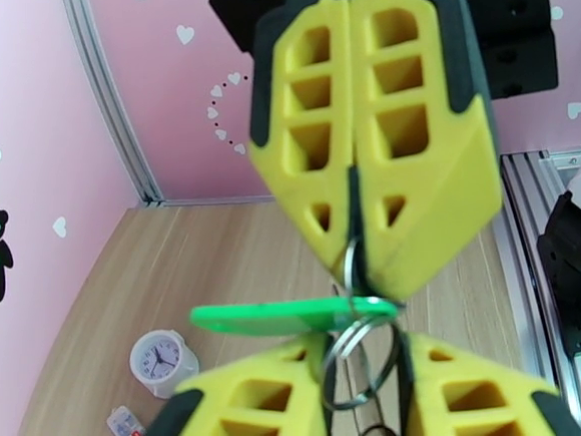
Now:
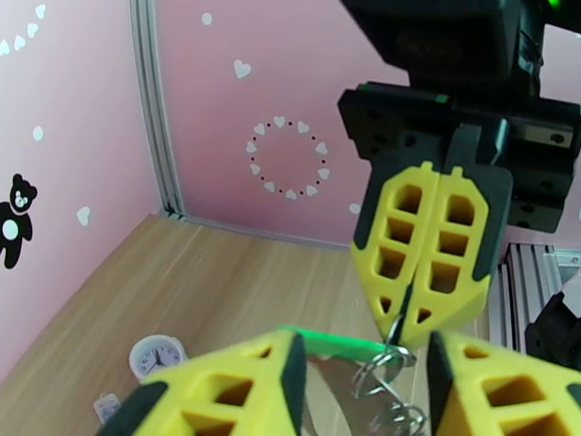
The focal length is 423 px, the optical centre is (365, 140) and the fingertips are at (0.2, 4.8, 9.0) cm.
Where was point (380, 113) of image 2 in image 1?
out of view
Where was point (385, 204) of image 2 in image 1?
[282, 69]
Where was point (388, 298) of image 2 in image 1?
[323, 203]
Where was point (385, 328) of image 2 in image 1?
[331, 256]
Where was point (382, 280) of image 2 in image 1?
[306, 178]
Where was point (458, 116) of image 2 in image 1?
out of view
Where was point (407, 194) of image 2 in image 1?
[311, 45]
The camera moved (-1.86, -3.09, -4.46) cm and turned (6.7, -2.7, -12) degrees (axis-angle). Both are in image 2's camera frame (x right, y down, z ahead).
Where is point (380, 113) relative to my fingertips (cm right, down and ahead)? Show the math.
Match in image 1: out of view, so can't triangulate
Depth by eye: about 17.0 cm
Right of the camera = (x - centre x) * depth / focal length = (380 - 365) * 17.0 / 423 = 0.6 cm
Down from the camera = (y - centre y) * depth / focal length = (113 - 140) * 17.0 / 423 = -1.1 cm
Offset = (right, down, depth) - fingertips = (0.6, -1.1, 17.0) - (0.2, 4.8, 9.0) = (0.4, -5.9, 8.0) cm
Would closing now pinch that exact spot? no
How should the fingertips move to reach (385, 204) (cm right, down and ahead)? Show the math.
Match in image 1: (282, 69)
Lens distortion: small
Corrected for the turn = (282, 69) rotated by (-6.7, 2.7, 12) degrees = (315, 106)
Disparity in y = 106 - 204 = -98 px
Pixels from centre = 106 - 140 = -34 px
Depth = (focal length * move down - pixels from centre * move ahead) / disparity = (423 * (-3.09) - (-34) * (-4.46)) / (-98) = (-1307.07 - 151.64) / (-98) = -1458.71 / (-98) = 14.9 cm
Right of the camera = (x - centre x) * depth / focal length = (385 - 365) * 14.9 / 423 = 0.7 cm
Down from the camera = (y - centre y) * depth / focal length = (204 - 140) * 14.9 / 423 = 2.3 cm
Offset = (right, down, depth) - fingertips = (0.7, 2.3, 14.9) - (0.2, 4.8, 9.0) = (0.5, -2.5, 5.9) cm
Would closing now pinch that exact spot? no
